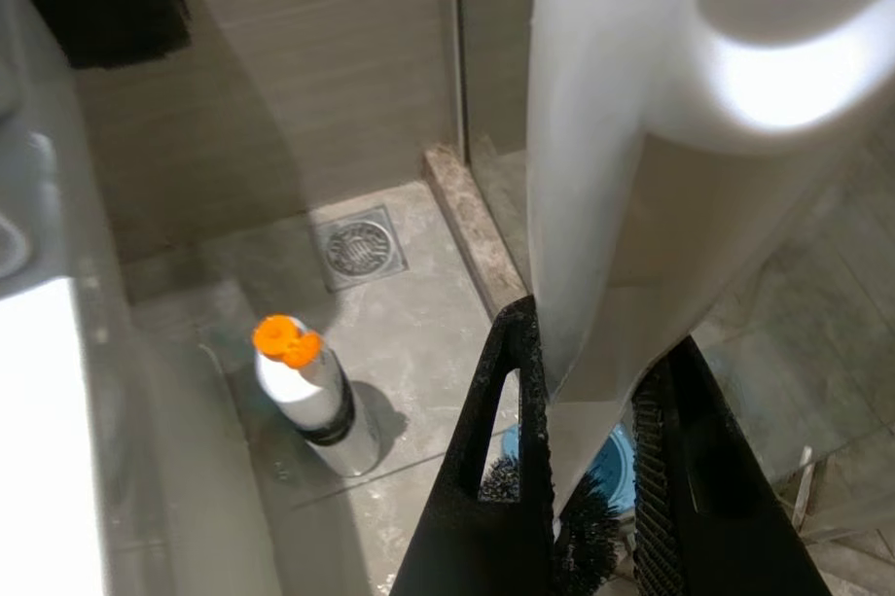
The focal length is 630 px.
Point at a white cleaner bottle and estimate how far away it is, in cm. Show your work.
Location: (304, 382)
Opposite edges: (288, 418), (343, 372)
Apparent size = √((343 − 288)² + (418 − 372)²) = 72 px
True size ≈ 5.5 cm
Distance = focal length × true size ÷ apparent size = 630 × 5.5 ÷ 72 = 48.1 cm
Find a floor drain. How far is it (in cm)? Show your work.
Location: (355, 239)
Opposite edges: (323, 260), (396, 237)
Apparent size = √((396 − 323)² + (260 − 237)²) = 77 px
True size ≈ 9.5 cm
Distance = focal length × true size ÷ apparent size = 630 × 9.5 ÷ 77 = 77.7 cm
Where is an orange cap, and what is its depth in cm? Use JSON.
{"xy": [291, 346], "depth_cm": 44.0}
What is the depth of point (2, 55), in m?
0.302
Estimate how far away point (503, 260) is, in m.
0.735
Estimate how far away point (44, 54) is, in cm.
37.2
